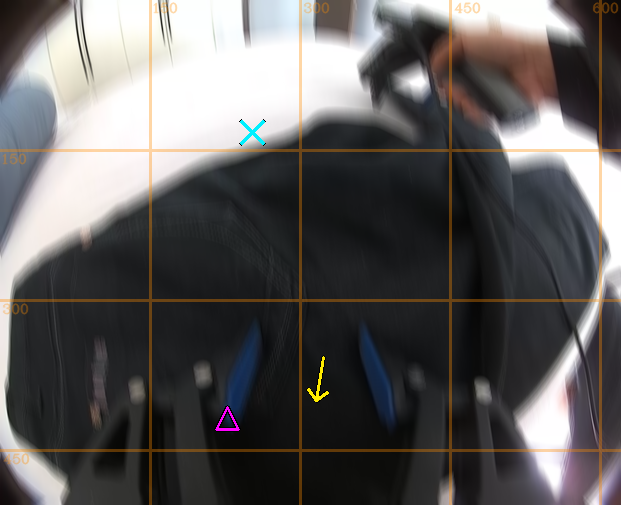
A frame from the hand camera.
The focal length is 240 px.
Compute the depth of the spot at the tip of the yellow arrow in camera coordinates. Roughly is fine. 0.12 m
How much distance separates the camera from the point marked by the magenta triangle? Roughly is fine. 0.06 m
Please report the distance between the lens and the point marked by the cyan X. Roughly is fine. 0.24 m
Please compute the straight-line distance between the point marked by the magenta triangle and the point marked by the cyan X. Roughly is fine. 0.27 m
